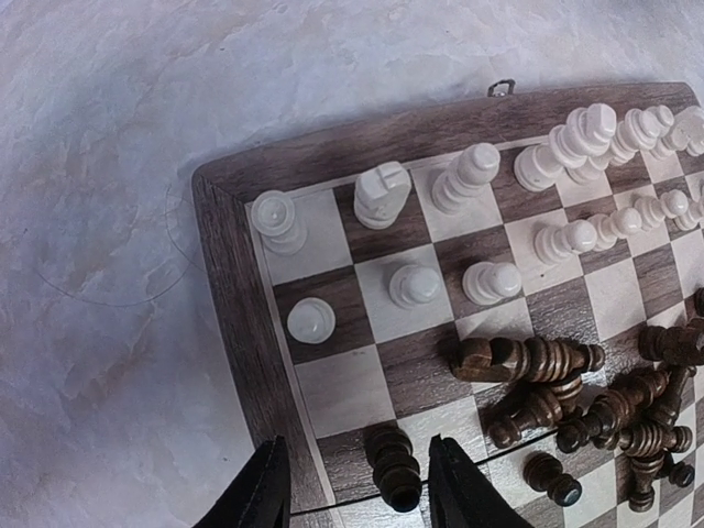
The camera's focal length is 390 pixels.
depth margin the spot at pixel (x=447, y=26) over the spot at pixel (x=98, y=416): 26mm.
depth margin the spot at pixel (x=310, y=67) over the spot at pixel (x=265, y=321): 38mm.
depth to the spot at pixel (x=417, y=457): 134mm.
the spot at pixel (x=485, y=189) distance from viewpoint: 146mm.
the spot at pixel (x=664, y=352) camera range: 124mm.
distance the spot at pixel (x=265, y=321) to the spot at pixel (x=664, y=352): 164mm.
